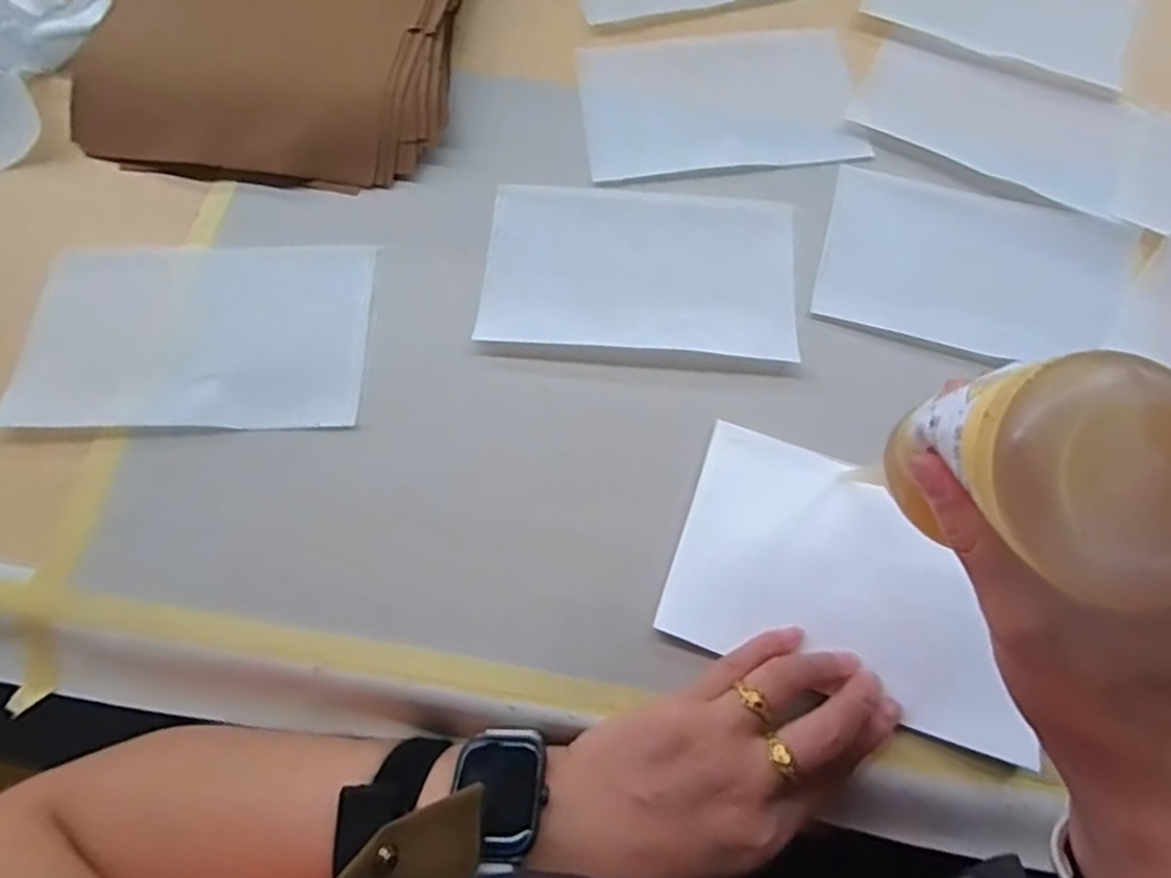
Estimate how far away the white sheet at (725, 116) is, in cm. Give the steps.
Opposite edges: (582, 116), (852, 92)
Physical size ≈ 17.6 cm
Size in pixels = sqrt((852 - 582)^2 + (116 - 92)^2) = 271 px
Focal length ≈ 680 px
Distance from the camera = focal length * physical size / size in pixels = 680 * 17.6 / 271 = 44.2 cm
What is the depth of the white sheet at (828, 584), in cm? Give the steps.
Opposite edges: (655, 612), (1041, 761)
Physical size ≈ 20.2 cm
Size in pixels = sqrt((1041 - 655)^2 + (761 - 612)^2) = 414 px
Distance from the camera = focal length * physical size / size in pixels = 680 * 20.2 / 414 = 33.2 cm
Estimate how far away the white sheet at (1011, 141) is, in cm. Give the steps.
Opposite edges: (857, 90), (1128, 165)
Physical size ≈ 18.3 cm
Size in pixels = sqrt((1128 - 857)^2 + (165 - 90)^2) = 281 px
Distance from the camera = focal length * physical size / size in pixels = 680 * 18.3 / 281 = 44.3 cm
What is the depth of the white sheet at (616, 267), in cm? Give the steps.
Opposite edges: (485, 262), (794, 286)
Physical size ≈ 18.2 cm
Size in pixels = sqrt((794 - 485)^2 + (286 - 262)^2) = 310 px
Distance from the camera = focal length * physical size / size in pixels = 680 * 18.2 / 310 = 39.9 cm
